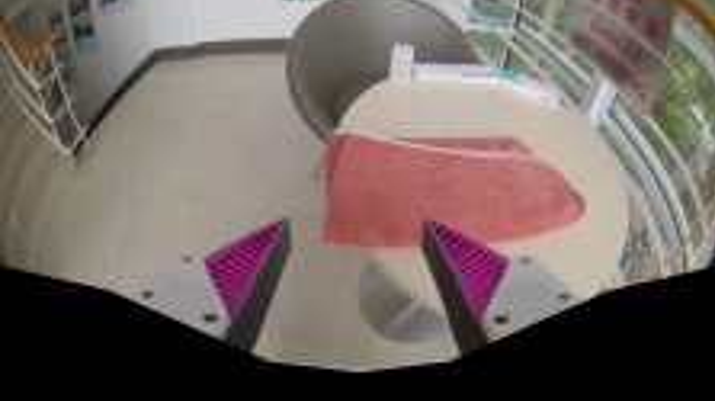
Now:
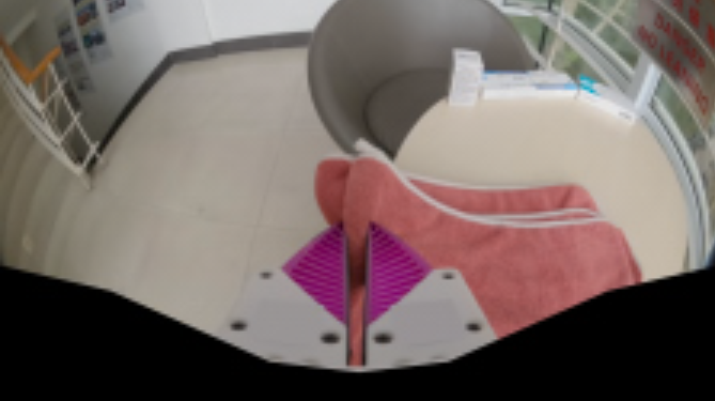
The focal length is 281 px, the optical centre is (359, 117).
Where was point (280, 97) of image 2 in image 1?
[257, 97]
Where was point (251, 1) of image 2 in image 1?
[236, 7]
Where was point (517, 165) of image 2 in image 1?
[435, 120]
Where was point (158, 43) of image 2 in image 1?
[145, 40]
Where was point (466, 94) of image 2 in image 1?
[402, 75]
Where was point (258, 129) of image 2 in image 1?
[236, 124]
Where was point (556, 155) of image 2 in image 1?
[469, 117]
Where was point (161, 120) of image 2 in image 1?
[146, 112]
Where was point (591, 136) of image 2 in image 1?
[506, 109]
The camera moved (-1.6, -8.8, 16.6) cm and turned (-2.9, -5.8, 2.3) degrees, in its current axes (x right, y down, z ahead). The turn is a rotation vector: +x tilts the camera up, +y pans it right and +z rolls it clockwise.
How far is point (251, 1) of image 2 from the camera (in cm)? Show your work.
Same point in image 1: (236, 7)
Lens distortion: too large to triangulate
Estimated depth: about 210.3 cm
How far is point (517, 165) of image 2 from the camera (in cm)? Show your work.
Same point in image 1: (435, 120)
Lens distortion: too large to triangulate
Estimated depth: about 31.9 cm
